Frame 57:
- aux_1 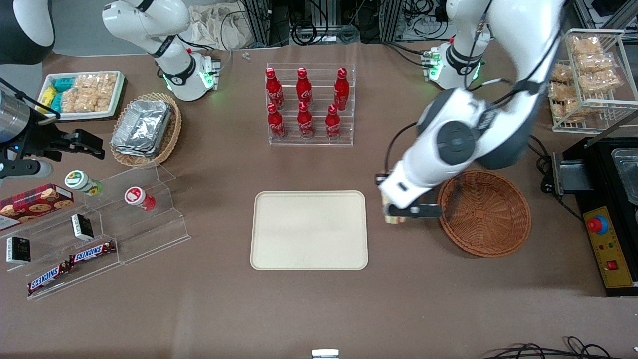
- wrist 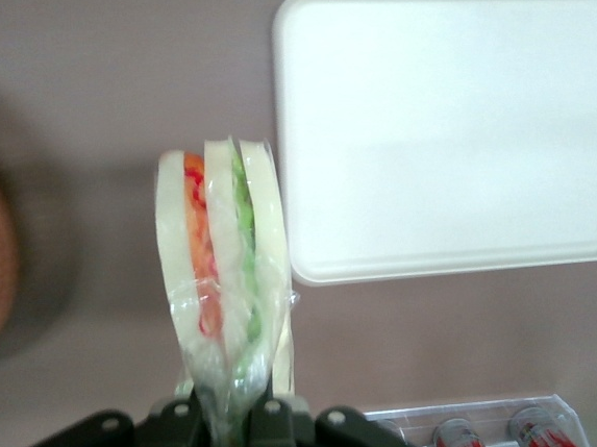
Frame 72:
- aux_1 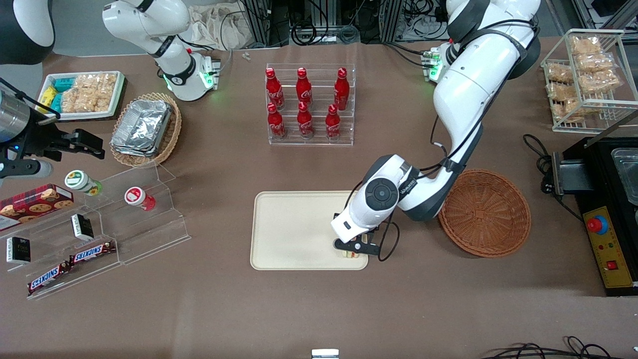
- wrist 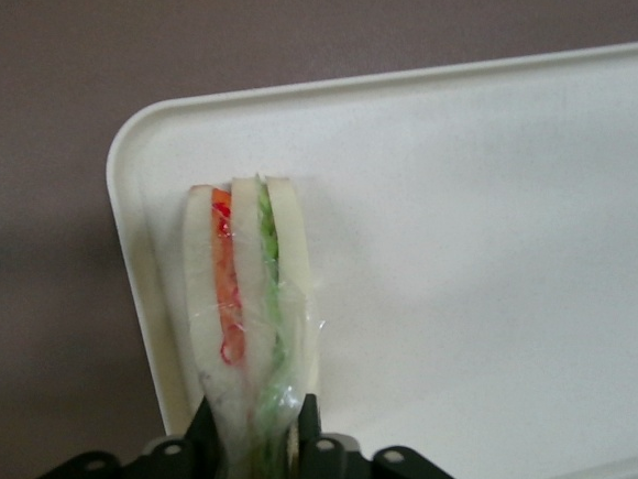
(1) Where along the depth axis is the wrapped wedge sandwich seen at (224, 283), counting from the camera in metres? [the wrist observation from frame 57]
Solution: 0.133
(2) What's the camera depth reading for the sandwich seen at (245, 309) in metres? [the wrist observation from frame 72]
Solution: 0.135
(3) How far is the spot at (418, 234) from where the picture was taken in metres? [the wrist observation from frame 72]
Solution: 0.224
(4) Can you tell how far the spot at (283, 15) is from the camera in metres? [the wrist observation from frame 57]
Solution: 0.341
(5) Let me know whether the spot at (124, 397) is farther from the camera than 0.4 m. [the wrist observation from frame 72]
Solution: no
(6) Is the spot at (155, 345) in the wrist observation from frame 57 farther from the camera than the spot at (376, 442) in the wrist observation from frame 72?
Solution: yes
